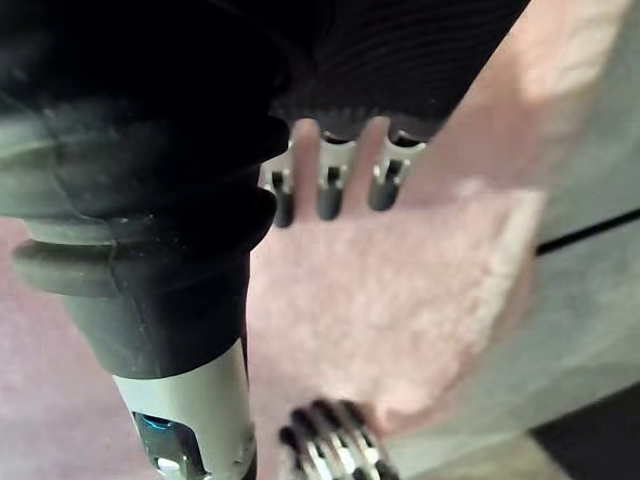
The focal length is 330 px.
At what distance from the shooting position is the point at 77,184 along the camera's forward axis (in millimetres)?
43

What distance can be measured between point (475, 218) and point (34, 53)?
245mm

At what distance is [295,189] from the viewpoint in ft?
0.590

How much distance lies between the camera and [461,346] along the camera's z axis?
0.276m

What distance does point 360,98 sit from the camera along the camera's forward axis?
0.258 feet

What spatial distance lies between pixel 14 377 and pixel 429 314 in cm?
28.1

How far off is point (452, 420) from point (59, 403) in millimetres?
320

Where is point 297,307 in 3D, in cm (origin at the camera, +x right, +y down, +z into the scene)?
(-1.6, 4.7, 22.5)

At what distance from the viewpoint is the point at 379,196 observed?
17.5 cm

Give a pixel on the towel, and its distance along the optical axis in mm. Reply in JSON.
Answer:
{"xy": [406, 298], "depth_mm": 244}

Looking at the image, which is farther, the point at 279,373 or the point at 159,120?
the point at 279,373

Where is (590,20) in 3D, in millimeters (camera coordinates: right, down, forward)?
(163, -132, 205)

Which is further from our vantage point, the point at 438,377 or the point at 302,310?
the point at 438,377

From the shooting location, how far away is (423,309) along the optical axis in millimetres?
252

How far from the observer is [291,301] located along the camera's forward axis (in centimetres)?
22.2

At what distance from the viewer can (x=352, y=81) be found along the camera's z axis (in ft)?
0.238

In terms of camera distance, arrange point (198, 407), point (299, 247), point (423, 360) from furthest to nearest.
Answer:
point (423, 360) → point (299, 247) → point (198, 407)

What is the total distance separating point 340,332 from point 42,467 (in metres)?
0.233
